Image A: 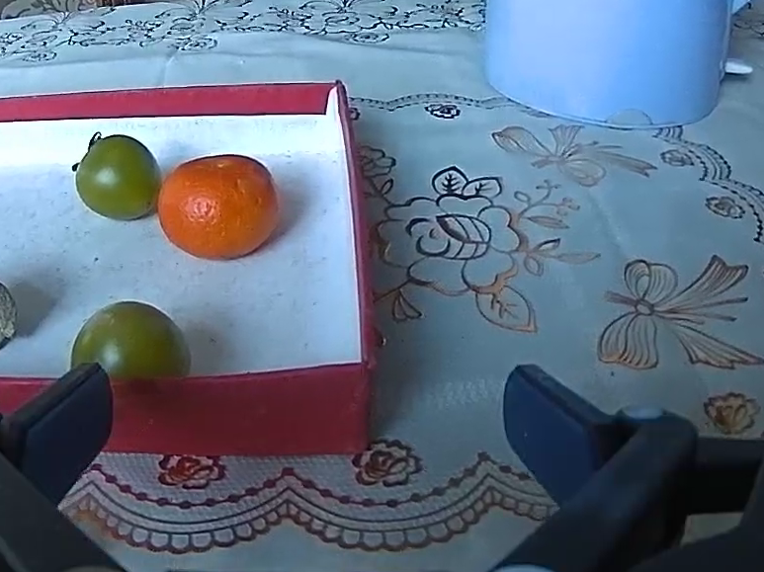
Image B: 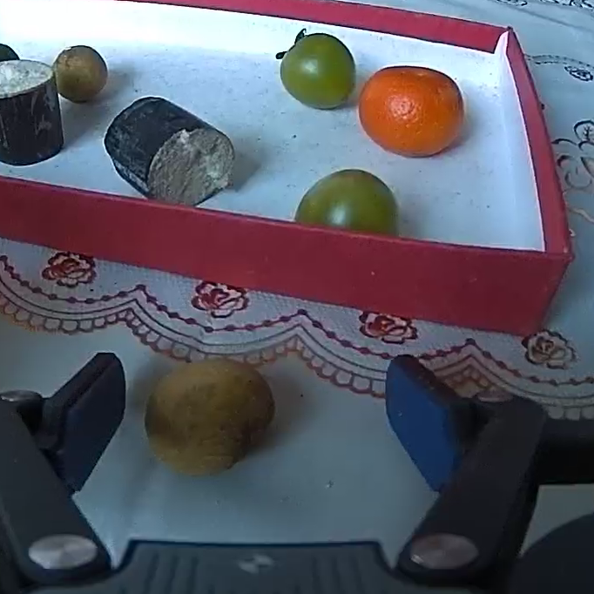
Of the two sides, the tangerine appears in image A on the left.
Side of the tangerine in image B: right.
